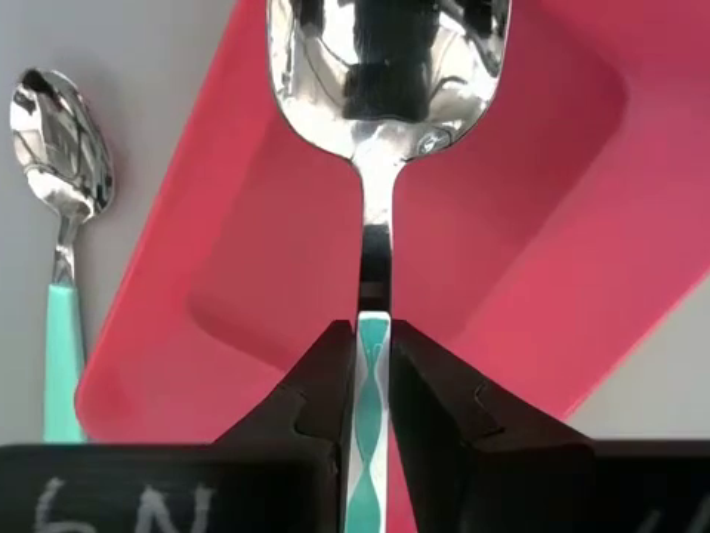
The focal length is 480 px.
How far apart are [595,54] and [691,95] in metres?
0.037

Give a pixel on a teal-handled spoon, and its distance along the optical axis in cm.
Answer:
(370, 176), 9.5 cm

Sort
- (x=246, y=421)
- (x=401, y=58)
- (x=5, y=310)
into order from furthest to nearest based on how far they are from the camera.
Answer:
(x=5, y=310), (x=401, y=58), (x=246, y=421)

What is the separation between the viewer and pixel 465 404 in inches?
2.74

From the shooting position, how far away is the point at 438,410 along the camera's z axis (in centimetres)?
7.3

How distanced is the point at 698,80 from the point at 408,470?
0.163 metres

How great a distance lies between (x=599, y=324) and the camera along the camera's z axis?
0.652ft

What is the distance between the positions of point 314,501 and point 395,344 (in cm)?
6.1

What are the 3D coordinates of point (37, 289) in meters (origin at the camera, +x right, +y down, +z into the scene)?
(-0.142, 0.010, 0.206)

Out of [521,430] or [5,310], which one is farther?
[5,310]

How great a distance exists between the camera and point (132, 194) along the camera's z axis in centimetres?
18.8

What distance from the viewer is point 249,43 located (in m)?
0.166

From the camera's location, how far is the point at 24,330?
0.704 feet

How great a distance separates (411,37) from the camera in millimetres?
88

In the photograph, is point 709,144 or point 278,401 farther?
point 709,144

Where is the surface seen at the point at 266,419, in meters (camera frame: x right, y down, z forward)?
(-0.012, 0.020, 0.062)

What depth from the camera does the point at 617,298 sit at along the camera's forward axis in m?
0.194

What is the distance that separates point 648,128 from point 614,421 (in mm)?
128
